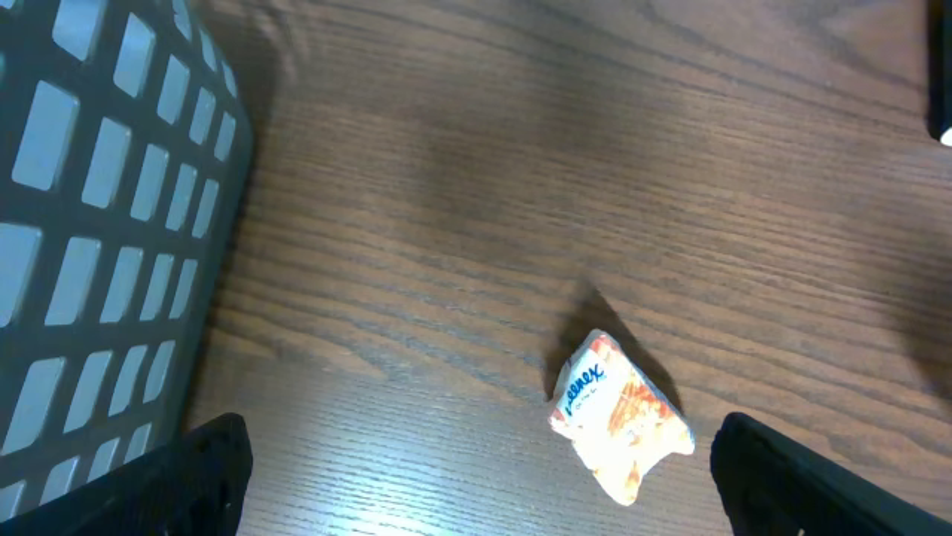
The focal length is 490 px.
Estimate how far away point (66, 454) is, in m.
0.159
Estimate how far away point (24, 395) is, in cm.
13.4
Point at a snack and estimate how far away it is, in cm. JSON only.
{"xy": [618, 417], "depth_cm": 21.5}
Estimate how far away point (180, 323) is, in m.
0.221
